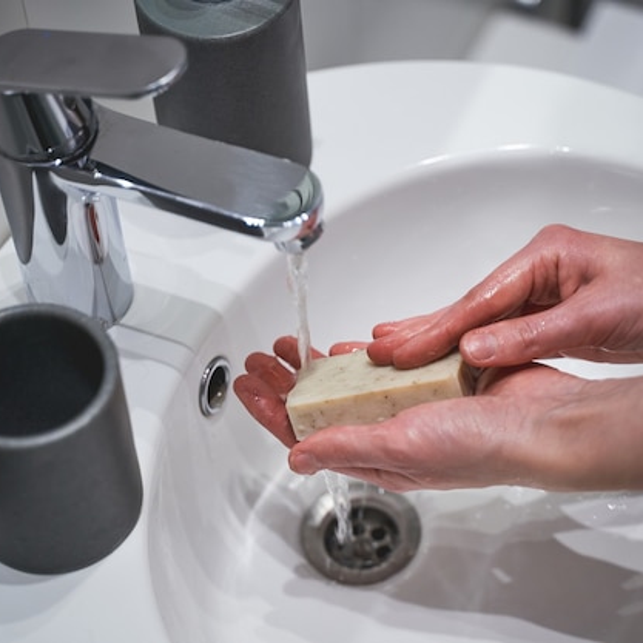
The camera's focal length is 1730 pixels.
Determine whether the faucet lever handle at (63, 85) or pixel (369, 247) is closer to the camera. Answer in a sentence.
Between the faucet lever handle at (63, 85) and pixel (369, 247), the one closer to the camera is the faucet lever handle at (63, 85).
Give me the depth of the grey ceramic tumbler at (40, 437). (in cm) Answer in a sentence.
The estimated depth of the grey ceramic tumbler at (40, 437) from the camera is 68.9 centimetres.
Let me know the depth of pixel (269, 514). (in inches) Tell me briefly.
The depth of pixel (269, 514) is 37.0 inches.
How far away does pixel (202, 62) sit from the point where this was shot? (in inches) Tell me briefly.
Along the camera's viewing axis, pixel (202, 62) is 33.1 inches out.
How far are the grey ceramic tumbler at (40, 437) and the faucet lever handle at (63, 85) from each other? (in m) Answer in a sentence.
The direct distance between the grey ceramic tumbler at (40, 437) and the faucet lever handle at (63, 85) works out to 0.144 metres.
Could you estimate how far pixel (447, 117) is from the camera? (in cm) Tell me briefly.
Pixel (447, 117) appears at a camera distance of 98.0 centimetres.
